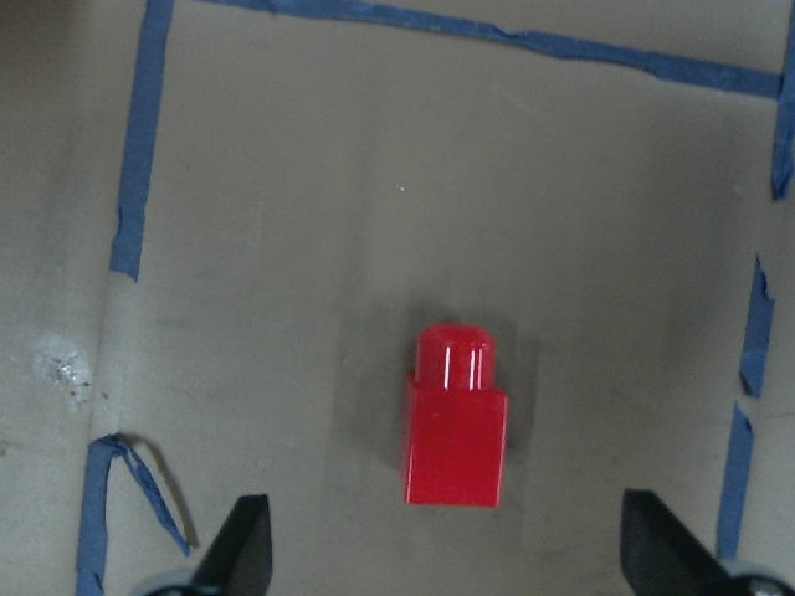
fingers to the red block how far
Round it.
3 centimetres
